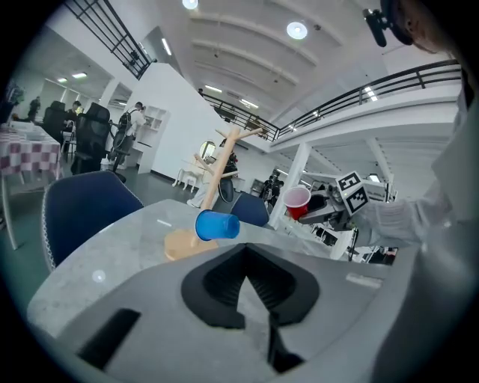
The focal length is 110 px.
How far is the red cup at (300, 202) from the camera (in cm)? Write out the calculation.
True size ≈ 7.5 cm
Endpoints: (292, 188), (306, 213)
Apparent size = √((306 - 292)² + (213 - 188)²) = 29 px
Depth = focal length × true size / apparent size = 110 × 7.5 / 29 = 28.4 cm
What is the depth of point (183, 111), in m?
2.735
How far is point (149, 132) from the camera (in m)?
2.510
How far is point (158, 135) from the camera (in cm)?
260.3
